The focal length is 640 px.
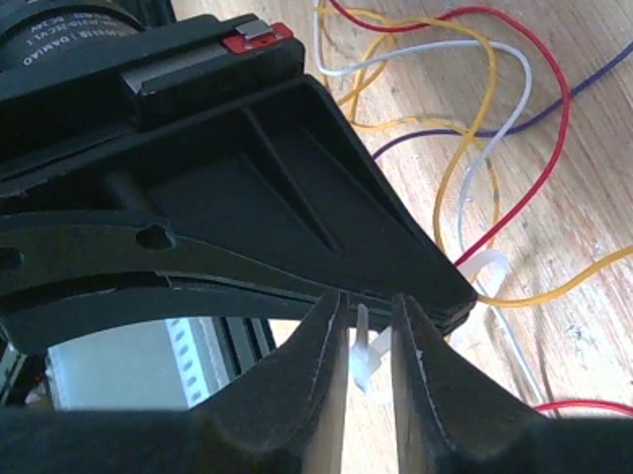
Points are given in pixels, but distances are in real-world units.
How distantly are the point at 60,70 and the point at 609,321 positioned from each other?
0.168m

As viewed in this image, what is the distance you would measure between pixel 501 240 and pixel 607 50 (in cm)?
7.4

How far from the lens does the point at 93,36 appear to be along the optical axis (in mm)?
181

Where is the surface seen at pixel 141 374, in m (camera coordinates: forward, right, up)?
(0.538, -0.141, -0.112)

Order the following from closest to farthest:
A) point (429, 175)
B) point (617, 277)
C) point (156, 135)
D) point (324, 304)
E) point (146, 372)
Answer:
point (324, 304)
point (156, 135)
point (617, 277)
point (429, 175)
point (146, 372)

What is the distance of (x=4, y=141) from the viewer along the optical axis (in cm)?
15.2

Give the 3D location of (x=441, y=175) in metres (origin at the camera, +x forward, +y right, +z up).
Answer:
(0.245, 0.049, 0.024)

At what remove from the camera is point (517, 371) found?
22.2 centimetres

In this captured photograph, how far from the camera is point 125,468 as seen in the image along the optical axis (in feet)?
0.109

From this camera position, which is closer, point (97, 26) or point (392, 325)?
point (392, 325)

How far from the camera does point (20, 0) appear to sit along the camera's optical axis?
191mm

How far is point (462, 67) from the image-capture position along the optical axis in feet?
0.760

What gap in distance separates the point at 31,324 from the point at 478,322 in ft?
0.489

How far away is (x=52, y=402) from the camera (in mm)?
820

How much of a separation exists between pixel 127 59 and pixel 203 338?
0.293 meters

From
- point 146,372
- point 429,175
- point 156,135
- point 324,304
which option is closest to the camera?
point 324,304

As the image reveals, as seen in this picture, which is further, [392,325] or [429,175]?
[429,175]

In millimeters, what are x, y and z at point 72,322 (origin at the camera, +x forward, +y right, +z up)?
(176, -64, -23)

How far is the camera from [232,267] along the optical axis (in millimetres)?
161

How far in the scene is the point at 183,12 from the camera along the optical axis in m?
0.428

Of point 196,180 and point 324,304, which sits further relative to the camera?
point 196,180

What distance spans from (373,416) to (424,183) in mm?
114

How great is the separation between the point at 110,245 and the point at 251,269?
33 millimetres
